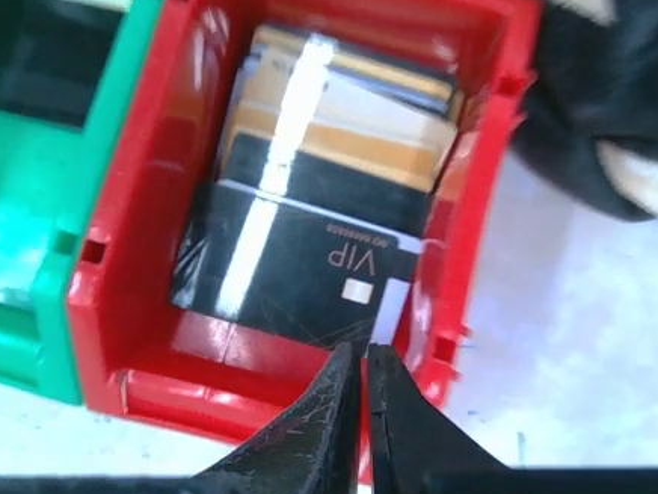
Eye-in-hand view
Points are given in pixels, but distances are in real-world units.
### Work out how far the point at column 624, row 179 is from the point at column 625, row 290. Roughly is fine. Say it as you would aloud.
Two inches

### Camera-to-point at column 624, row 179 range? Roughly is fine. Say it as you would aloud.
Ten inches

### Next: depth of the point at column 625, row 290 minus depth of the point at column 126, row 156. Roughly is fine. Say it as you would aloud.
Three inches

